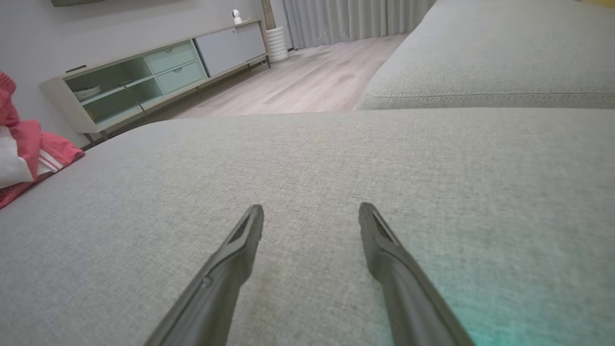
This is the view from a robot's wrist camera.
depth of the low cabinet at 144,81
[cm] Number only. 172.4
I'm trying to figure out how much farther back the spot at pixel 69,170 is than the spot at pixel 267,298. Any idea (cm)? Number only. 21.3
Depth to the spot at pixel 328,52, please. [cm] Number only. 285.6
